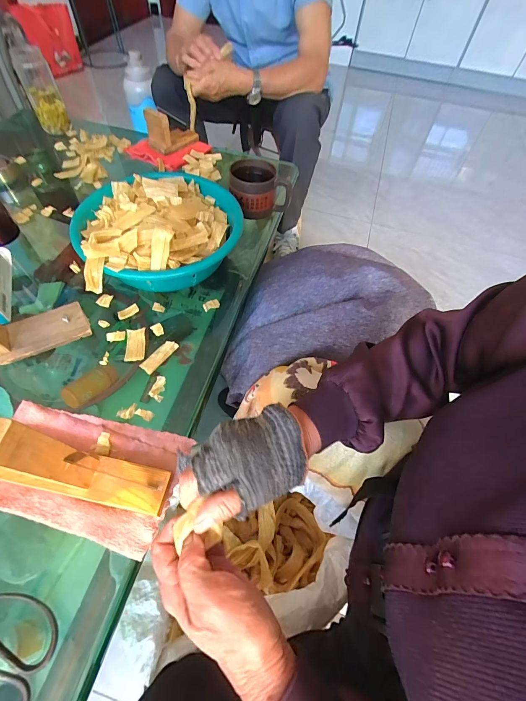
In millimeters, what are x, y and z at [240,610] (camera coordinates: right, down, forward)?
(-16, 178, 215)

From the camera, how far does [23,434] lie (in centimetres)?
23.7

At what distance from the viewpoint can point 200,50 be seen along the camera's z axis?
736 mm

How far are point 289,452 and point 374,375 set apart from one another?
0.117 metres

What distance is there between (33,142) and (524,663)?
5.713 feet

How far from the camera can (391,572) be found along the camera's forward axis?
0.233m

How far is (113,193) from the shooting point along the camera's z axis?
560mm

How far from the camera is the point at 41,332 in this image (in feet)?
1.527

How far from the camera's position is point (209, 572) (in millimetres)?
228

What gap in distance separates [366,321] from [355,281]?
9.1cm

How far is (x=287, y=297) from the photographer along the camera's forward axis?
0.576 metres

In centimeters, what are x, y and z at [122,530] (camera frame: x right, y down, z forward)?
(-15.2, 19.5, 34.0)

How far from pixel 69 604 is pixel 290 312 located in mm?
628

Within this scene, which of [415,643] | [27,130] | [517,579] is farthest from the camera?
[27,130]

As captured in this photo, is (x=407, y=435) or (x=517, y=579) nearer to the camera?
(x=517, y=579)

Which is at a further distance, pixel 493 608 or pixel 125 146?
pixel 125 146

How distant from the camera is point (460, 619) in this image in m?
0.172

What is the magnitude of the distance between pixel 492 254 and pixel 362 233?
64.1 centimetres

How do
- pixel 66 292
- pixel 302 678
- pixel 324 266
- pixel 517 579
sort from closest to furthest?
pixel 517 579
pixel 302 678
pixel 324 266
pixel 66 292

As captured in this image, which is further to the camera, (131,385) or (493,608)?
(131,385)

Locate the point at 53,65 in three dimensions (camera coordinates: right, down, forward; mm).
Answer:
(-1329, -1807, 1988)

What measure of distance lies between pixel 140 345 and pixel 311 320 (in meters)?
0.276

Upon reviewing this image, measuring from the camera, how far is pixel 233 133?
1.364 metres
